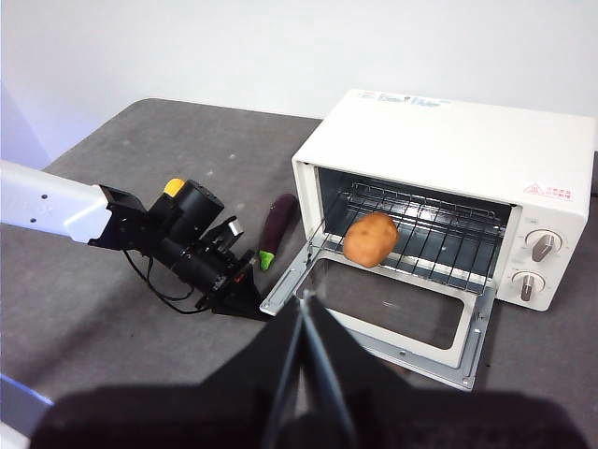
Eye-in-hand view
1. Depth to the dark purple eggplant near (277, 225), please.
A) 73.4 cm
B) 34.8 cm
A
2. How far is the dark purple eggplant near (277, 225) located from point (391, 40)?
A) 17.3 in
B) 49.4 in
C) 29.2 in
A
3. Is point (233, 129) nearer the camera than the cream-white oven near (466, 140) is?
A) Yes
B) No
B
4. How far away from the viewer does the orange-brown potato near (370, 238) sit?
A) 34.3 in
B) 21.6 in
B
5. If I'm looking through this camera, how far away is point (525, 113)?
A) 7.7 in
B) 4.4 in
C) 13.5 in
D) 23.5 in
D
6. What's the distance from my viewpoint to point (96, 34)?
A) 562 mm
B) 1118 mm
B
